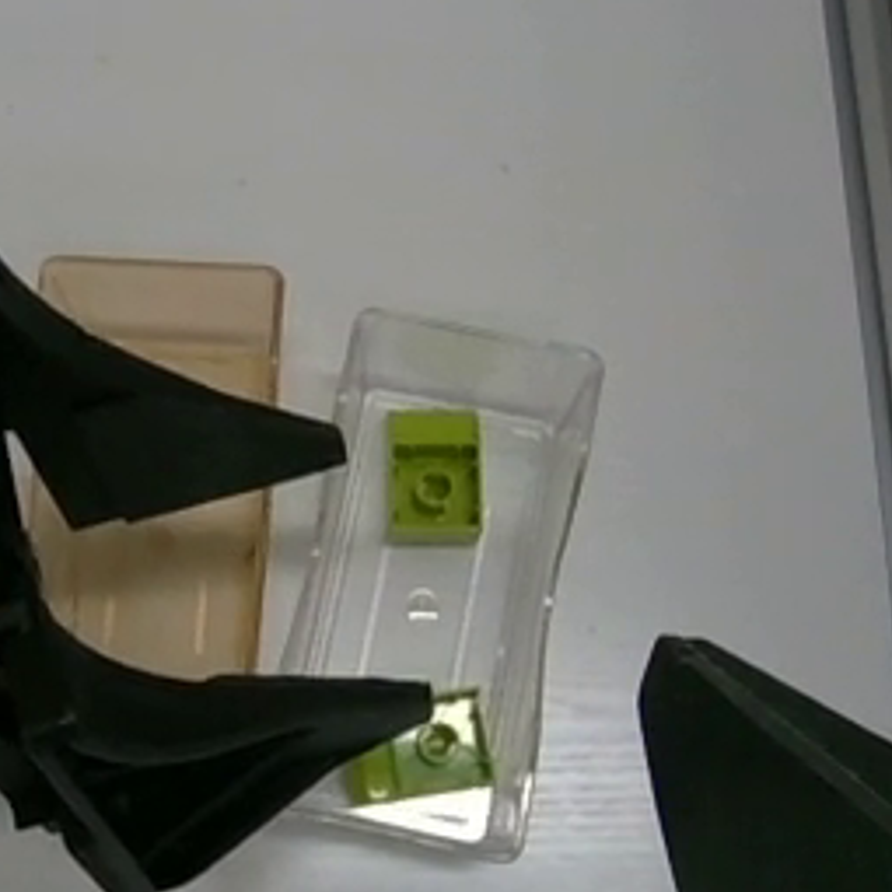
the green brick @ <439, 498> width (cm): 3.1
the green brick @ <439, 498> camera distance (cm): 47.3
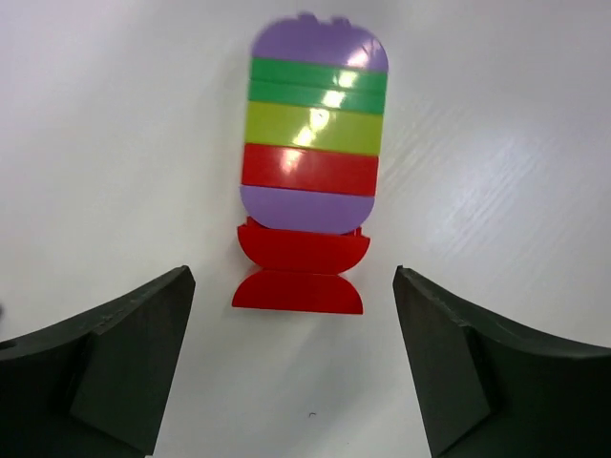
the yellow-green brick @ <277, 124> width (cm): 1.8
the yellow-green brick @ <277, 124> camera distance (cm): 17.5
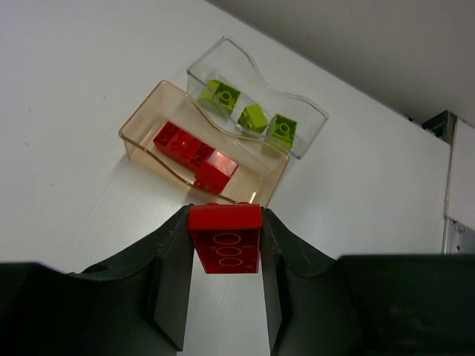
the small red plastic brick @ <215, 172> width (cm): 3.1
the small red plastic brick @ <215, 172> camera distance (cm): 29.0
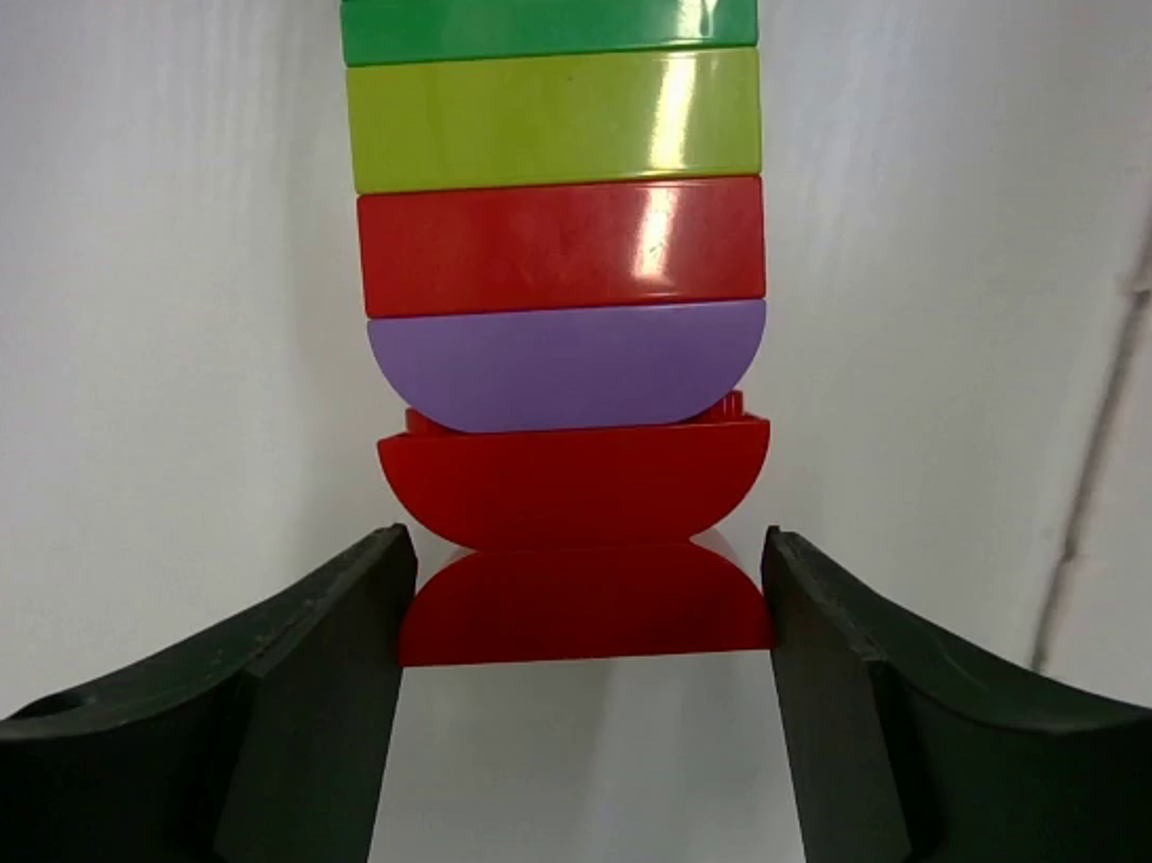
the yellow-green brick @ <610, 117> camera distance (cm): 12.4
